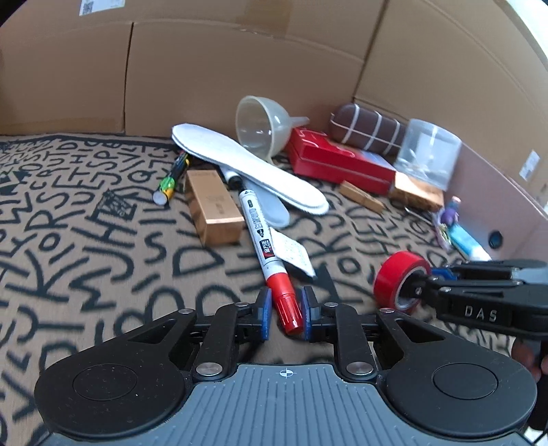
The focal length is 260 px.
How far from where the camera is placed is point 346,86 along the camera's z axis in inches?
13.25

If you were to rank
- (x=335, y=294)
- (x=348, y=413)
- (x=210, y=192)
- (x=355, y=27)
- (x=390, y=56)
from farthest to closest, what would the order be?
(x=390, y=56) → (x=355, y=27) → (x=210, y=192) → (x=335, y=294) → (x=348, y=413)

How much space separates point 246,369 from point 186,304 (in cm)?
10.6

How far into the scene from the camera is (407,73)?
32.0cm

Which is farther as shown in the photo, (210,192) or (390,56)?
(390,56)

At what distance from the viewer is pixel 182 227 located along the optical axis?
0.207 m

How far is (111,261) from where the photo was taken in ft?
0.513

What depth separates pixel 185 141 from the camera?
28.9cm

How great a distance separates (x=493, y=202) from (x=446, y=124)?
0.649ft

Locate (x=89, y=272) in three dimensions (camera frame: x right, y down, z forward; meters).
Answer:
(-0.138, 0.028, 0.141)

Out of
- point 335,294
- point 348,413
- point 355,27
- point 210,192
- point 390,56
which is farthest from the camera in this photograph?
point 390,56

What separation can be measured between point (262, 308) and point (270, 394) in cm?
6.2

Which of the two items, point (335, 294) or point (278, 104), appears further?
point (278, 104)

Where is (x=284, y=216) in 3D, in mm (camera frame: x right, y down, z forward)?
(0, -16, 250)

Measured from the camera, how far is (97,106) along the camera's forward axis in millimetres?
275

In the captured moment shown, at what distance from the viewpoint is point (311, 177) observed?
33.1 cm

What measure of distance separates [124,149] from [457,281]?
1.292 ft

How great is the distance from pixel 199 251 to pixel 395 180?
0.270 m

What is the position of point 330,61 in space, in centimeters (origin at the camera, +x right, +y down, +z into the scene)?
(6.7, -24.8, 30.7)

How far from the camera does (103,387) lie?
4.3cm

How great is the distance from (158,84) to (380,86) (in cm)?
33.3

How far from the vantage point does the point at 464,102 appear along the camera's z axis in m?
0.349

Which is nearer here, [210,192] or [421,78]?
[210,192]
